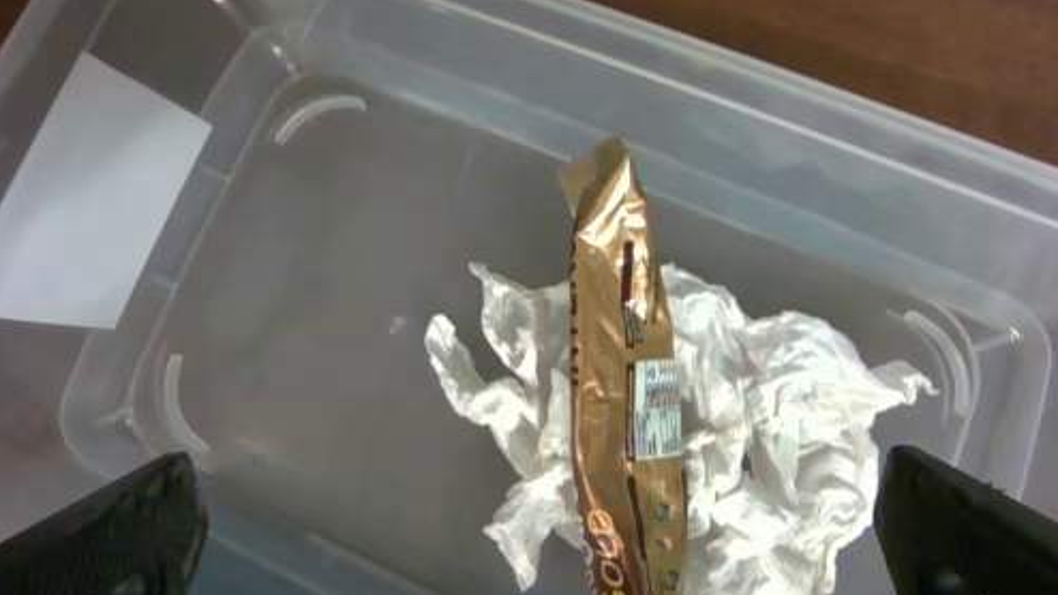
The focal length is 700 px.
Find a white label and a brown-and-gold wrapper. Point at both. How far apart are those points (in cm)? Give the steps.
White label: at (656, 371), depth ≈ 21.7 cm
Brown-and-gold wrapper: at (626, 407), depth ≈ 21.0 cm
Offset across the image ≈ 1.4 cm
Depth offset = 21.7 − 21.0 = 0.7 cm
Distance = √(offset across the image² + depth offset²) = √(1.4² + 0.7²) = 1.6 cm
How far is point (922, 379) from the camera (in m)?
0.224
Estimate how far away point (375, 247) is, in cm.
26.9
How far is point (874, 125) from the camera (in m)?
0.170
